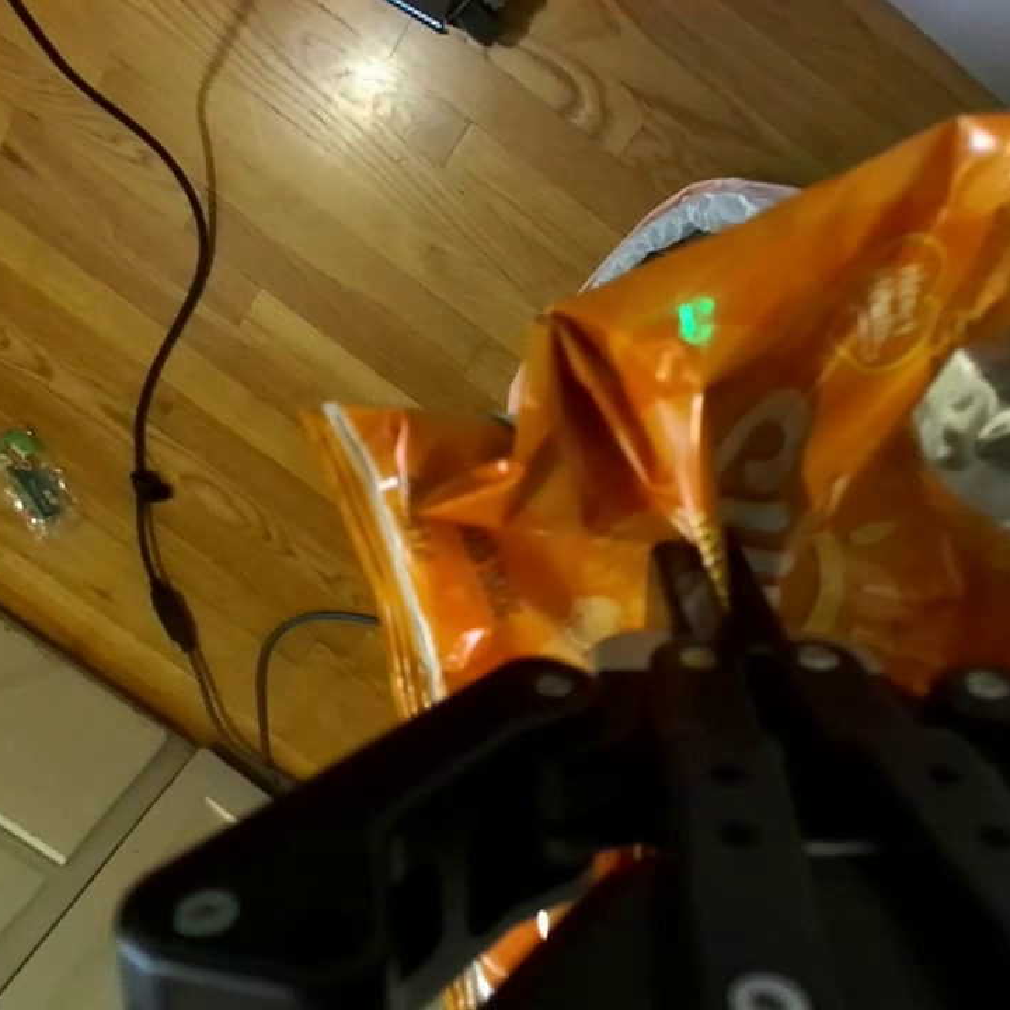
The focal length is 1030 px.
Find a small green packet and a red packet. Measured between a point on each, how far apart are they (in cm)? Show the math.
Small green packet: pixel (28, 480), depth ~ 130.9 cm
Red packet: pixel (836, 407), depth ~ 15.0 cm
Offset in the image plane ~ 65.6 cm
Depth offset = 130.9 - 15.0 = 115.9 cm
Straight-line distance = sqrt(offset in the image plane**2 + depth offset**2) = sqrt(65.6**2 + 115.9**2) = 133.2 cm
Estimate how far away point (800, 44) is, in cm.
94.3
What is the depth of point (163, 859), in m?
1.26
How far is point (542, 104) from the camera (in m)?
1.01
